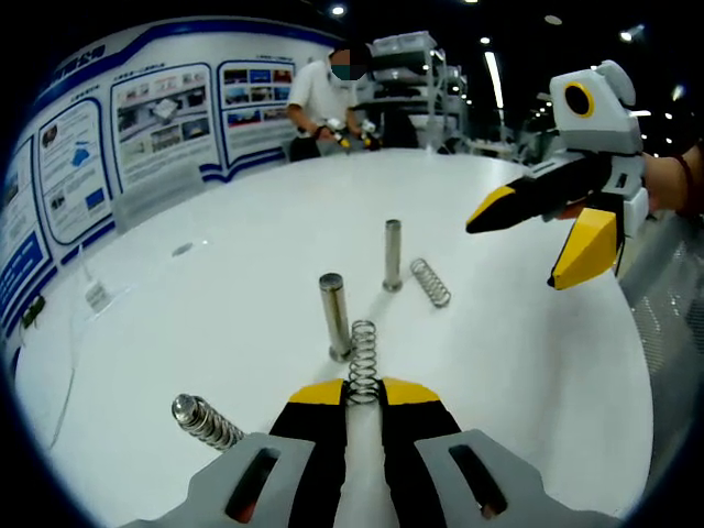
From the viewpoint of this photo, point (452, 119) is 298.8 centimeters away.
From the lens, point (301, 318) is about 17.0 centimeters away.
The distance between the camera and point (232, 268) comes out to 23.8 centimeters.
Measured from the camera, the closer of point (174, 333) and point (257, 244) is point (174, 333).
Between point (232, 410) and point (220, 366), the one more in the foreground is point (232, 410).
